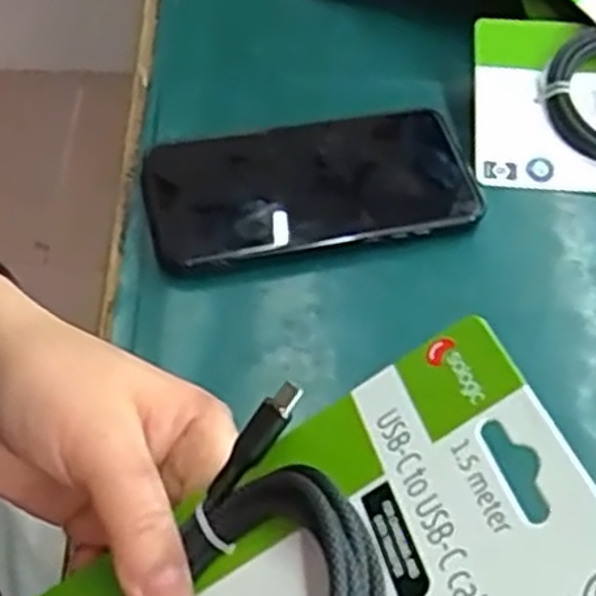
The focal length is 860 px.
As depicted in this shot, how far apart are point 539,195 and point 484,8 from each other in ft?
0.418

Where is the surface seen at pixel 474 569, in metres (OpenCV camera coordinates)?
(0.041, 0.063, 0.204)

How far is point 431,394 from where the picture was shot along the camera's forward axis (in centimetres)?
24.0

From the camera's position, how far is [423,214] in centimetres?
41.3

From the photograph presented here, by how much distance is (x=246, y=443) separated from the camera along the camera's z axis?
25.4 cm

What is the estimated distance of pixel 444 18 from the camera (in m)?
0.497

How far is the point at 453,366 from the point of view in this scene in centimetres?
24.1

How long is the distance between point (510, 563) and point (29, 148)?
1.541 metres

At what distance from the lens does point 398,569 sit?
215mm

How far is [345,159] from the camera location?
0.426m

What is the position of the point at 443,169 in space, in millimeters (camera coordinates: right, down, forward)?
(72, -64, 431)

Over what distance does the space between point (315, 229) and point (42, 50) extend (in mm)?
1253

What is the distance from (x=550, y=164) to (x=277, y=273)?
6.15 inches

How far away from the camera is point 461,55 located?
484 mm

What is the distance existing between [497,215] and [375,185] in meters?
0.063

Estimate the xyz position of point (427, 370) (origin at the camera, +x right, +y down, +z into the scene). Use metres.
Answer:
(0.036, 0.020, 0.246)

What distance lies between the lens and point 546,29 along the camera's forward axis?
1.522 ft
